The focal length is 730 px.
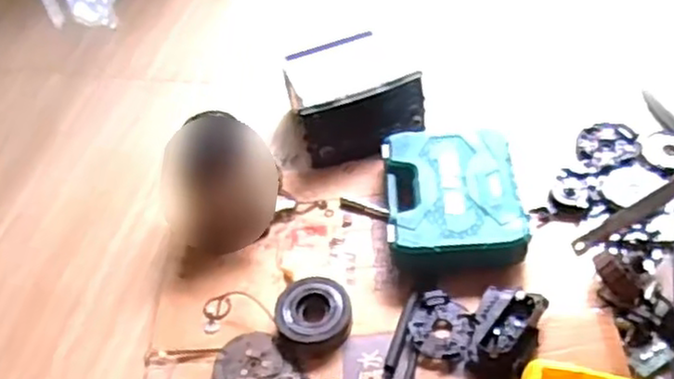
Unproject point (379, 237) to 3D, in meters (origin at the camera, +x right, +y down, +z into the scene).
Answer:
(0.066, 0.074, 1.123)

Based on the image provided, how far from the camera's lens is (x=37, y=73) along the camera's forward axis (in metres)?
1.599

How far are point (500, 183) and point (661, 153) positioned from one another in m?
0.294

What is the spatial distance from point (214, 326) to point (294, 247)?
0.178 meters

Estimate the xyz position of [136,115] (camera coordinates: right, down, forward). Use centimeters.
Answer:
(-38.1, -13.9, 142.1)

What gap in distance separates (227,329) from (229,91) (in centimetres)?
53.8

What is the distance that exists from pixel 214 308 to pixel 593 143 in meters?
0.674

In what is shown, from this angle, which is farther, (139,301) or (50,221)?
(50,221)

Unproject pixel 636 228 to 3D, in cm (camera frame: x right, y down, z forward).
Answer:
(43.0, 5.6, 102.3)

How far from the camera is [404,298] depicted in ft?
3.423

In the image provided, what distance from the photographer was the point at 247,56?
1454 mm

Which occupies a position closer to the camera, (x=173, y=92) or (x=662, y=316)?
(x=662, y=316)

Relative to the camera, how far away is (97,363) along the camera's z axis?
1.032 meters

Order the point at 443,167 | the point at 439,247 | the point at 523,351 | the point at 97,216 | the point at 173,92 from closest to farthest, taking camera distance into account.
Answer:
the point at 523,351 < the point at 439,247 < the point at 443,167 < the point at 97,216 < the point at 173,92

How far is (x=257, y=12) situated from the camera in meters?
1.546

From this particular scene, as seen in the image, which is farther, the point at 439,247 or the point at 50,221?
the point at 50,221

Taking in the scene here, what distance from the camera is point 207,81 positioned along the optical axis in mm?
1455

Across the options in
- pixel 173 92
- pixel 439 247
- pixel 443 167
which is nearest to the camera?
pixel 439 247

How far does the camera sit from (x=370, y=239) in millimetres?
1126

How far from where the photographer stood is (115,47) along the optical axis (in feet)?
5.312

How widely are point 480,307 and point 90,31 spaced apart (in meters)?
1.191

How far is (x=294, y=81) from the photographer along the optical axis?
130.2cm

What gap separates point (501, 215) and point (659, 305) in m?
0.247
